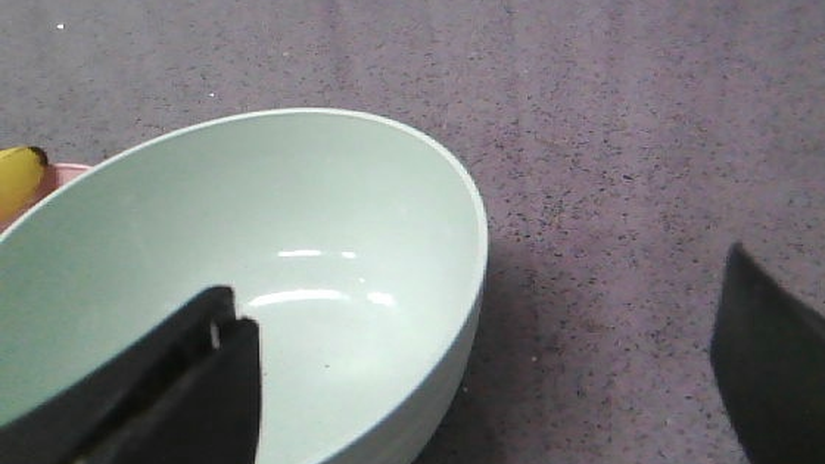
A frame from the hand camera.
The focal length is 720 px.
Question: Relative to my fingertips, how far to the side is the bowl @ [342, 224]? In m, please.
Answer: left by 0.067 meters

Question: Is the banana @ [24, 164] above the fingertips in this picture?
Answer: yes

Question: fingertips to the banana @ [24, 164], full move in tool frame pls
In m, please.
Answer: left by 0.267 meters; down by 0.098 meters; forward by 0.300 meters

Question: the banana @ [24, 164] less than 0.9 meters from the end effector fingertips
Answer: yes

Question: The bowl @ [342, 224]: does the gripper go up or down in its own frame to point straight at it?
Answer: down

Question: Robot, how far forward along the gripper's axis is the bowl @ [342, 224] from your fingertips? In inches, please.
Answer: 8.9 inches

